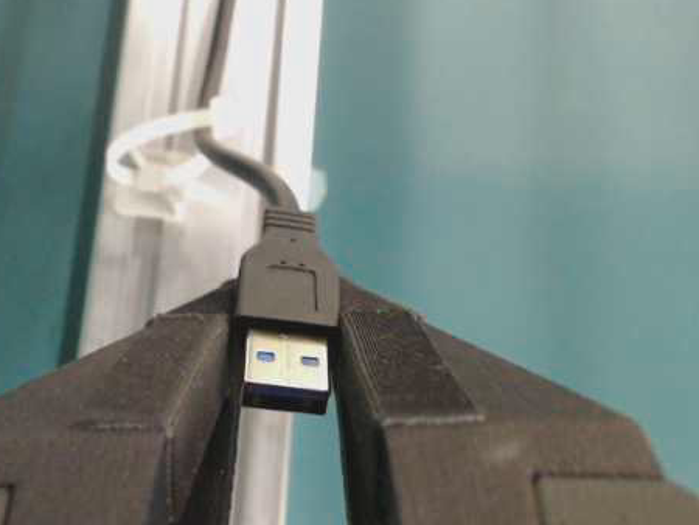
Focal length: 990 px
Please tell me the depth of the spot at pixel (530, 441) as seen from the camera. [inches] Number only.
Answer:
3.4
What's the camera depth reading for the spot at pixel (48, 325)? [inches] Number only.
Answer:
11.5
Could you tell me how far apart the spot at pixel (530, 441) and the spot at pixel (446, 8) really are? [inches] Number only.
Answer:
11.1
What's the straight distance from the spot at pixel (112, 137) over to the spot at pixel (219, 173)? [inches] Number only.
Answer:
1.4
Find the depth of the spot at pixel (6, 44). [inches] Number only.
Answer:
12.6
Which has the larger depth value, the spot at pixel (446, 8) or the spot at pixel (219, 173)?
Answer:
spot at pixel (446, 8)
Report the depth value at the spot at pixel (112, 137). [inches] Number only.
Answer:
11.9
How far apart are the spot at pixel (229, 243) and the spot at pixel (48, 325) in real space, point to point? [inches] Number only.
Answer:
2.3
